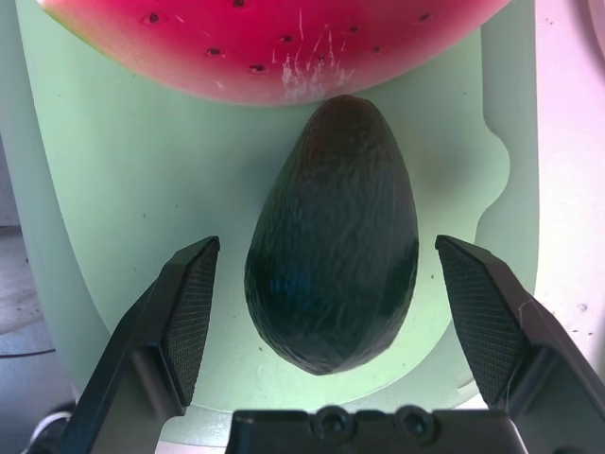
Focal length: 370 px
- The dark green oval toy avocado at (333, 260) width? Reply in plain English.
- The span of the dark green oval toy avocado at (333, 260) from edge to edge is 4.8 cm.
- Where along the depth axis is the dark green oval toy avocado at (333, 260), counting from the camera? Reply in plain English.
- The dark green oval toy avocado at (333, 260) appears at a camera distance of 9.8 cm.
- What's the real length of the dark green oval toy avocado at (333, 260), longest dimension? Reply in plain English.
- The overall length of the dark green oval toy avocado at (333, 260) works out to 8.0 cm.
